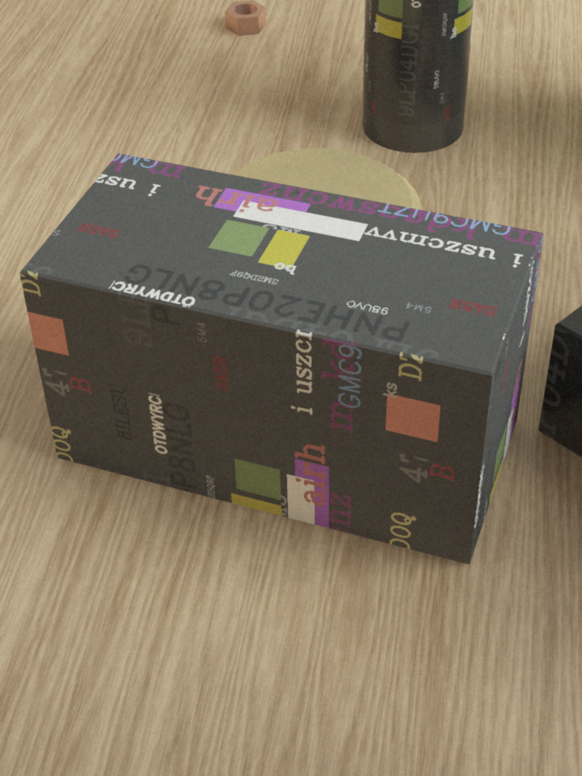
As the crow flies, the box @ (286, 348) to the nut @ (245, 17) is 34.9 cm.
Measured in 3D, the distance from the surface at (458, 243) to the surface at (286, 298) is 6.0 cm.
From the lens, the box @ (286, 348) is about 37.9 cm away.
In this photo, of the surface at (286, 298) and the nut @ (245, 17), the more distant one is the nut @ (245, 17).
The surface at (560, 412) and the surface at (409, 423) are 8.6 cm apart.
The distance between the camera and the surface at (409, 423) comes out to 38.2 cm.
